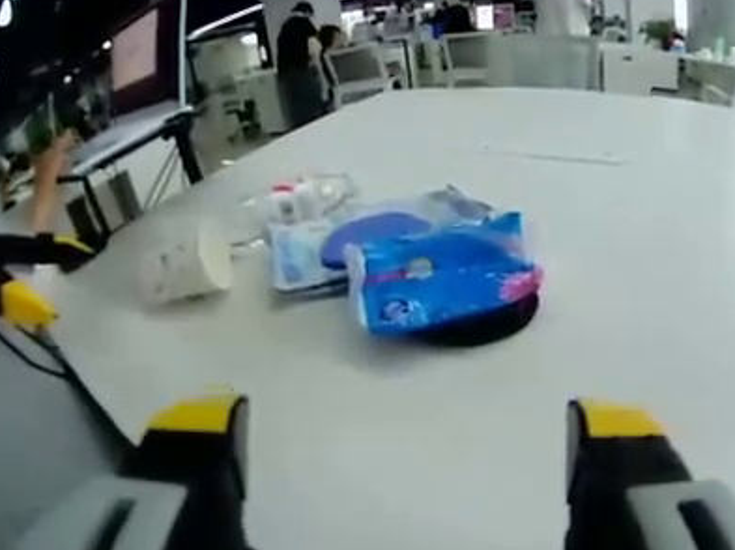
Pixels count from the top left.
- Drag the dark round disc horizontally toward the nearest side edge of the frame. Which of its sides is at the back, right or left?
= left
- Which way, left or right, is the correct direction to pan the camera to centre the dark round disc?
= right
